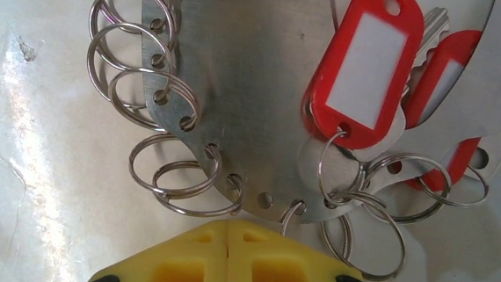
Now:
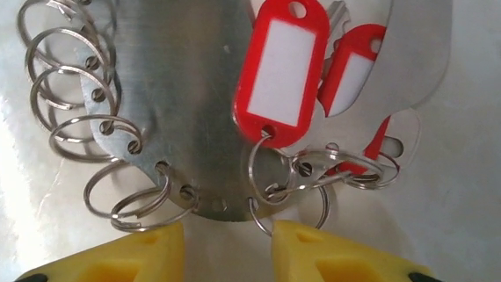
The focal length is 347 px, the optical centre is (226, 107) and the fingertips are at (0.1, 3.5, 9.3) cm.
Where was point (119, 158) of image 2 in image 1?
[167, 131]
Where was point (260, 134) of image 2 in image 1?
[336, 130]
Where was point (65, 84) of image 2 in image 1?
[123, 43]
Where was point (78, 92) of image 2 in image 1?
[137, 54]
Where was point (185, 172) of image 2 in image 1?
[235, 160]
